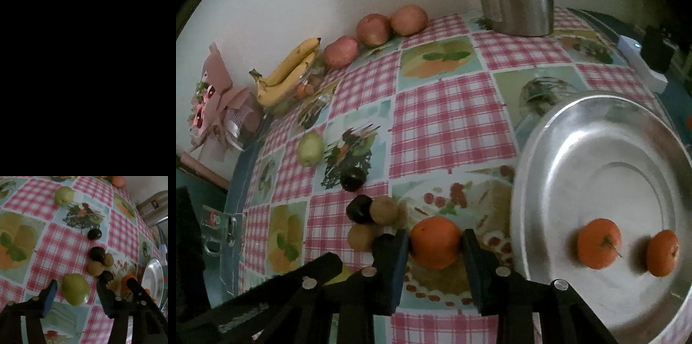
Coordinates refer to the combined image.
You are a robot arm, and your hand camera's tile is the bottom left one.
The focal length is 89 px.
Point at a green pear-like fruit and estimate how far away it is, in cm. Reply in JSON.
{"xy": [75, 290], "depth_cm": 11.1}
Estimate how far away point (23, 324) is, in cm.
10.0
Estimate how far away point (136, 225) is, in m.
0.24
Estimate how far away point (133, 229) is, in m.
0.23
